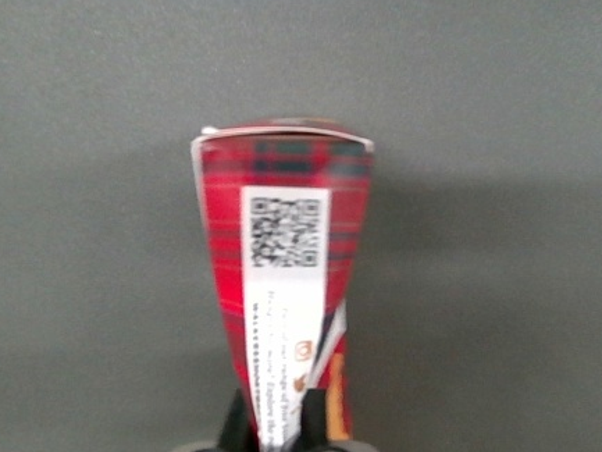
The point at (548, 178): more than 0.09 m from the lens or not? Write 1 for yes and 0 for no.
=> 1
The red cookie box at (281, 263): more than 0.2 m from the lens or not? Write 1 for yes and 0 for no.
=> 0
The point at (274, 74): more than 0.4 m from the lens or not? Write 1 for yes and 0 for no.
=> 0
